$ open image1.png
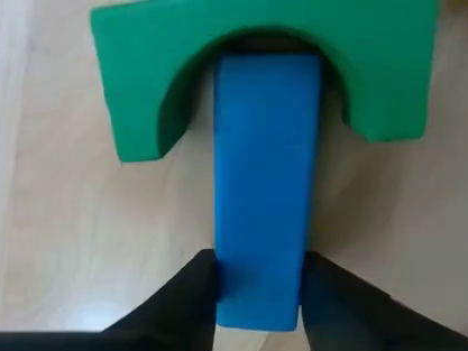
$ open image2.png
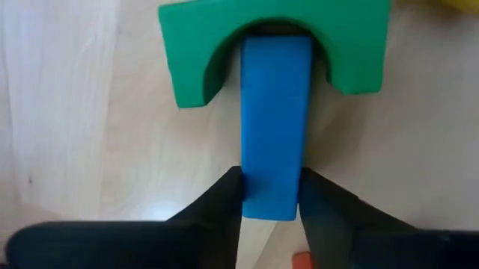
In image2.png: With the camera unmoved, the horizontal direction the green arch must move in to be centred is left.
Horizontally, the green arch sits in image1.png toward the right.
